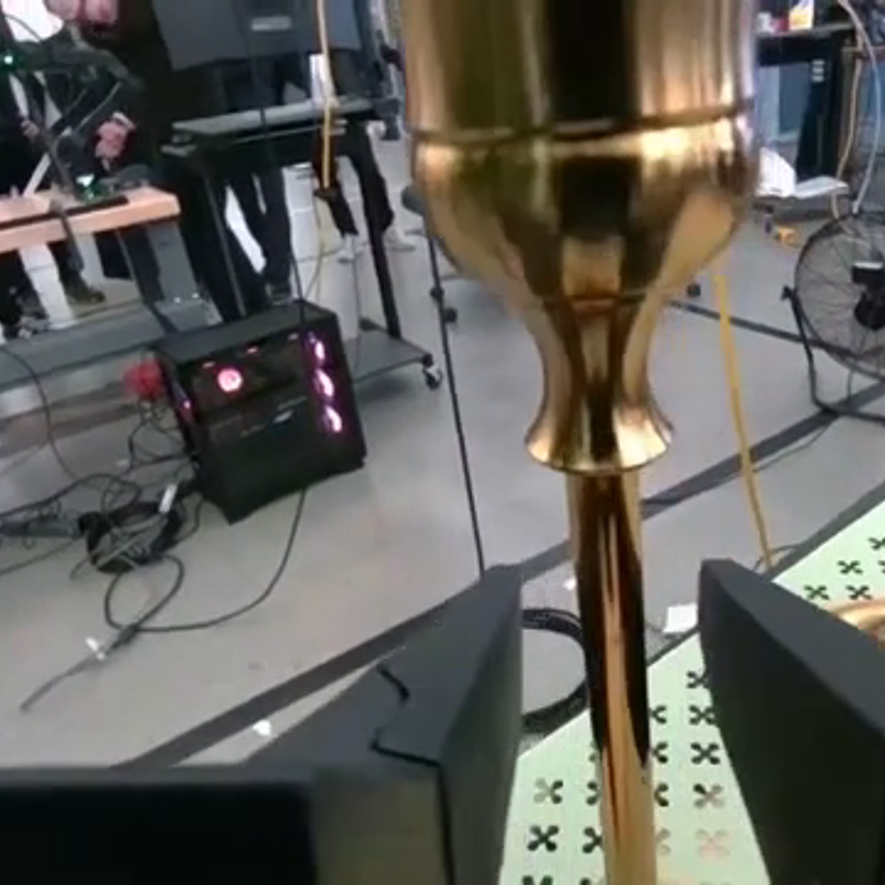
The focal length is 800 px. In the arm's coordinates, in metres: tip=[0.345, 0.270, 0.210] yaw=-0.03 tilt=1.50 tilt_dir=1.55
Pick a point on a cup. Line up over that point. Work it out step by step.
Cup: at (578, 148)
Going straight down, the gripper lands: below the image
Offset right in the image ≈ 0.000 m
Offset up in the image ≈ -0.017 m (measured parallel to the ground, though from here the point appears above the landing spot)
Image right, in the arm's axes = (cos(yaw), sin(yaw)) = (cos(-0.03), sin(-0.03)) = (1.000, -0.030)
Image up, in the arm's axes = (-sin(yaw), cos(yaw)) = (0.030, 1.000)
Move = offset right × image right + offset up × image up = 0.000 × (1.000, -0.030) + (-0.017) × (0.030, 1.000) = (-0.001, -0.017) m
Goal = tip + move = (0.345, 0.270) + (-0.001, -0.017) = (0.344, 0.253) m
Length of the move = √((-0.001)² + (-0.017)²) = 0.017 m
Lined up before moving (within 0.02 m)? 0.017 < 0.02, so yes
